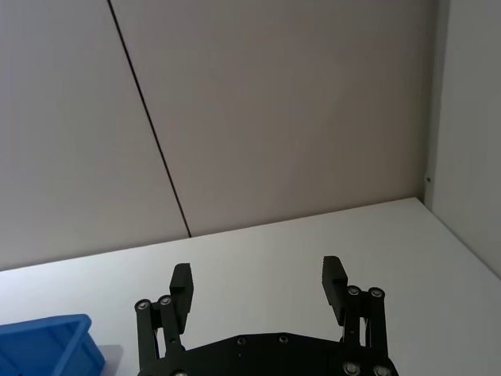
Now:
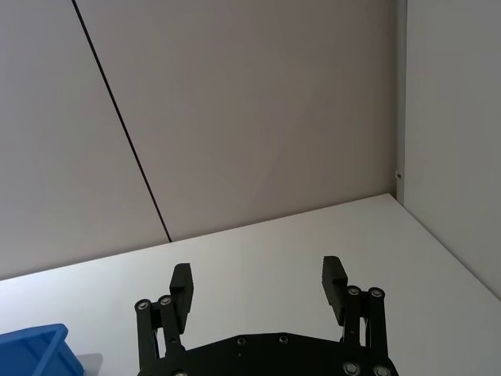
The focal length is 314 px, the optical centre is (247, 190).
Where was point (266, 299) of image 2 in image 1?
[286, 300]
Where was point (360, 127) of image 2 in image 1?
[389, 128]
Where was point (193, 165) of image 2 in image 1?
[216, 162]
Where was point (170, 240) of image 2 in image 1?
[190, 235]
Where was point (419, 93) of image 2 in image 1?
[456, 94]
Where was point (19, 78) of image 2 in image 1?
[50, 71]
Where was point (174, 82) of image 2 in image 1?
[200, 77]
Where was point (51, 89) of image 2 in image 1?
[79, 82]
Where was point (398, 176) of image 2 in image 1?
[428, 179]
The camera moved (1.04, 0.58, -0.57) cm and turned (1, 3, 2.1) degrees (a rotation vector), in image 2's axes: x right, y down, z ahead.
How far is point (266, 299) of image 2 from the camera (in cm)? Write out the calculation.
Same point in image 1: (286, 300)
Lens distortion: small
With the camera's turn undone = (286, 300) rotated by (-1, -3, -2.1) degrees = (274, 304)
Disparity in x = 274 - 266 = 8 px, too small to triangulate
Estimated depth ≈ 42.1 cm
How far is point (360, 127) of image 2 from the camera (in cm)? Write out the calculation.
Same point in image 1: (389, 128)
Lens distortion: small
With the camera's turn undone = (389, 128) rotated by (-1, -3, -2.1) degrees = (367, 130)
Disparity in x = 367 - 360 = 7 px, too small to triangulate
Estimated depth ≈ 51.6 cm
